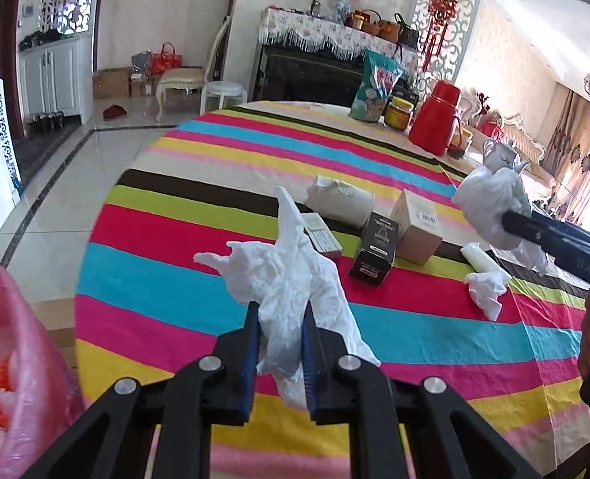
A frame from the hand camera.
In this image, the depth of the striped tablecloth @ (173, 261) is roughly 25.8cm.
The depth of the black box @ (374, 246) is 28.7cm.
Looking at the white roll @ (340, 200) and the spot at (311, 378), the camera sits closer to the spot at (311, 378).
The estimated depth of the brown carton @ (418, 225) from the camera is 32.1cm.
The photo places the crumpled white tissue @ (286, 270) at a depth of 12.6cm.
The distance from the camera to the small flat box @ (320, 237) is 31.5cm.
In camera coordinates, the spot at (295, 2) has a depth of 186.9cm.
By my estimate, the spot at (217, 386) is 7.0cm from the camera.
